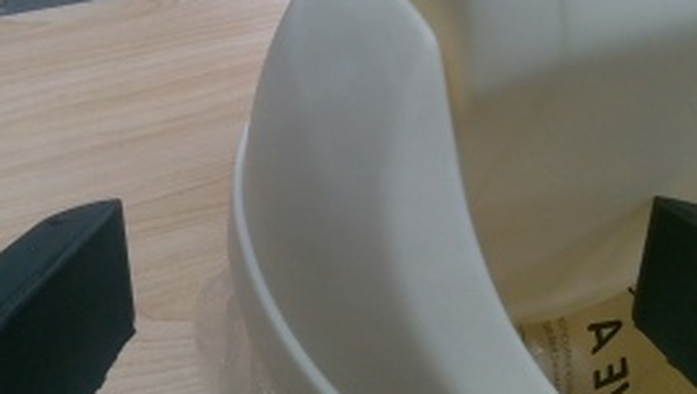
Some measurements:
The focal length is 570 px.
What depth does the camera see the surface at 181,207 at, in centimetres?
26.6 cm

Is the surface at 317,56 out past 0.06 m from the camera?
yep

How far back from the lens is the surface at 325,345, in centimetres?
7.8 cm

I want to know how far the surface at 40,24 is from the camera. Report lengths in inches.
13.6 in

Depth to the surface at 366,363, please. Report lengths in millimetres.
73 mm

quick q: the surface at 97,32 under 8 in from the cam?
nope

